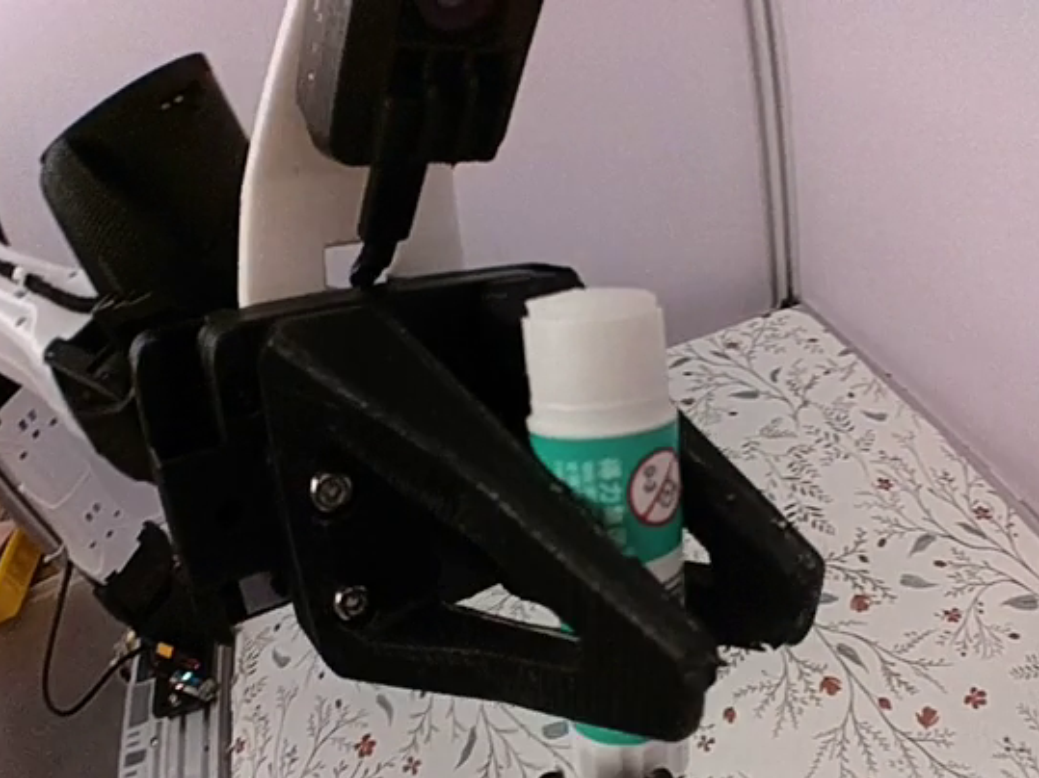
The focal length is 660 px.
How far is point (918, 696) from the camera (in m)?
0.400
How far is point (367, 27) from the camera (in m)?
0.079
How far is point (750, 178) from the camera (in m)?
0.707
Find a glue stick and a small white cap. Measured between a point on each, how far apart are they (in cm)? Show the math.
Glue stick: at (602, 424), depth ≈ 7.7 cm
Small white cap: at (594, 341), depth ≈ 7.6 cm
Gap in the image plane ≈ 1.0 cm
Depth gap = 7.7 - 7.6 = 0.1 cm
Distance = √(gap in the image plane² + depth gap²) = √(1.0² + 0.1²) = 1.0 cm
